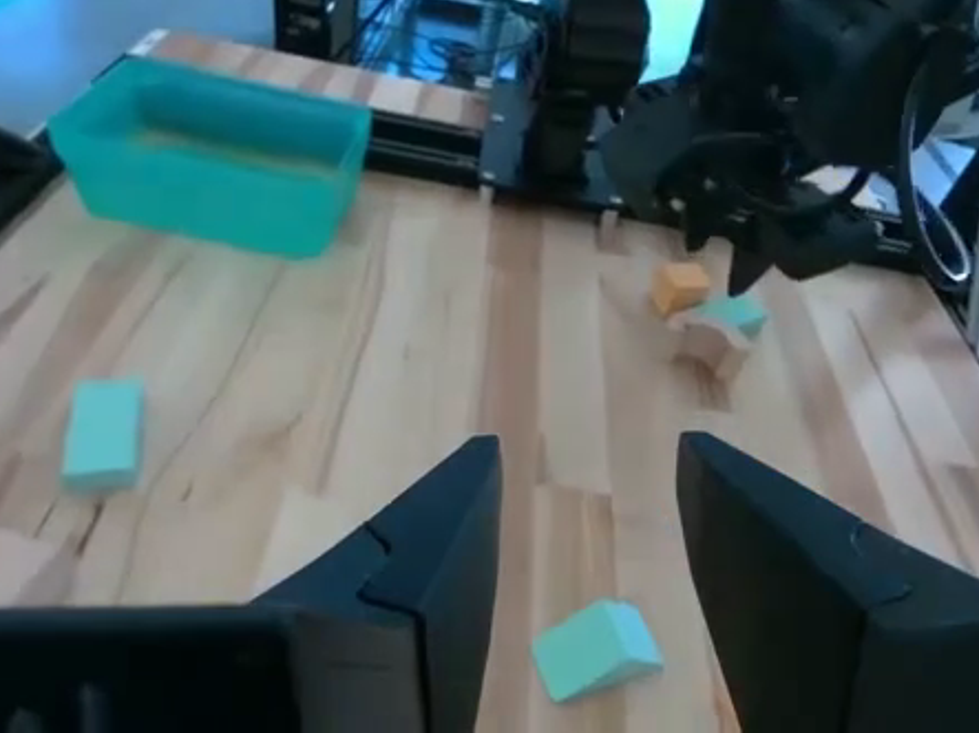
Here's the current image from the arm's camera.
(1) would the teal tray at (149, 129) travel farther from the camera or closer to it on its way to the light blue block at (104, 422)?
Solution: closer
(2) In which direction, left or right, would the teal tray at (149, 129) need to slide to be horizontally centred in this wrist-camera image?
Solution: right
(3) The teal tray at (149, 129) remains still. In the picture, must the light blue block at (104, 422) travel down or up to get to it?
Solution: up
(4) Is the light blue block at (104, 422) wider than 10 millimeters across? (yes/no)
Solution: Yes
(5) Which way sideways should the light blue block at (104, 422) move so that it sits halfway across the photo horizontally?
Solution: right
